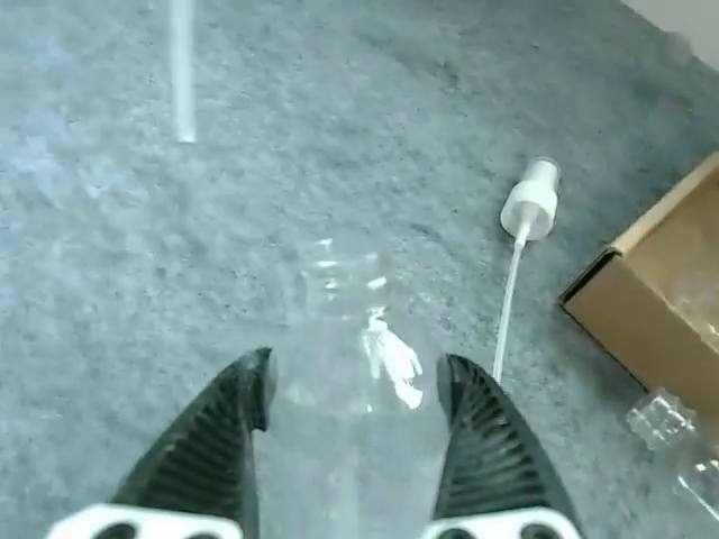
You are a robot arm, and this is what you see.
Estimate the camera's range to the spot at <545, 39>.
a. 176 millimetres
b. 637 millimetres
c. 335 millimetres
c
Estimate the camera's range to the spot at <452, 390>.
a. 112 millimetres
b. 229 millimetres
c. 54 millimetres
a
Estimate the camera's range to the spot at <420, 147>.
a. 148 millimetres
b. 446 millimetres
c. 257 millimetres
c
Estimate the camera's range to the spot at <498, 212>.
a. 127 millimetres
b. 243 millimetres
b
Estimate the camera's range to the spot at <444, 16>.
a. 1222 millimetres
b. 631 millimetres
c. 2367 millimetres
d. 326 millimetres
d
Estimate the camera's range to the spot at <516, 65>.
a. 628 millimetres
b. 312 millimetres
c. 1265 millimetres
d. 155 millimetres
b
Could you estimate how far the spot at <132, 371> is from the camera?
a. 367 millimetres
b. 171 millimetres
b
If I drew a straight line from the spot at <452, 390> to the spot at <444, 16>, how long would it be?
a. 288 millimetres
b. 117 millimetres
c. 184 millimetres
a
